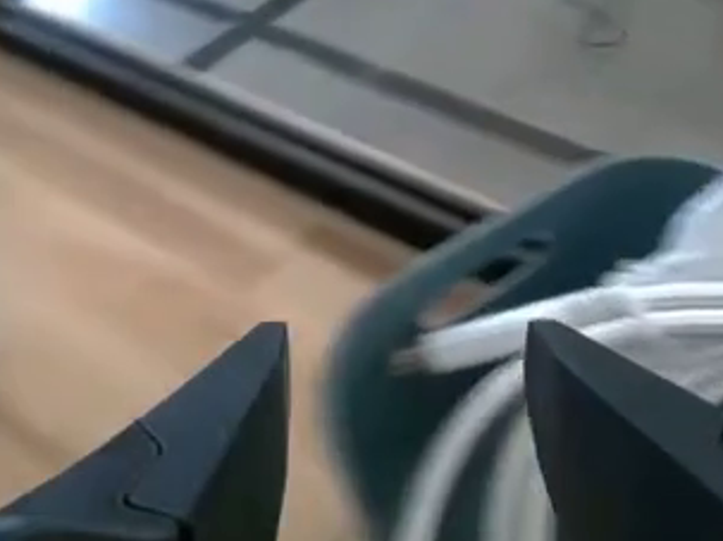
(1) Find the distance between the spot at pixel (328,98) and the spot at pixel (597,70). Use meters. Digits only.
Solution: 0.66
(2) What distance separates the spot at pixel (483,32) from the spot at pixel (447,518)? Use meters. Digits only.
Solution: 1.87
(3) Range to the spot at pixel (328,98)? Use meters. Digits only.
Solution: 1.70
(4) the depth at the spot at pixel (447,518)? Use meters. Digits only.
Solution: 0.19
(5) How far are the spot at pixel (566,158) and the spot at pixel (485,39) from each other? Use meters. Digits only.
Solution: 0.45
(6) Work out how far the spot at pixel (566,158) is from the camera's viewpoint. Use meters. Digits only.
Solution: 1.62
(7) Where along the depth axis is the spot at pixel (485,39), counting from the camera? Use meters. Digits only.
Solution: 1.90
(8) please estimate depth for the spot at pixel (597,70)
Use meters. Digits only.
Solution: 1.83
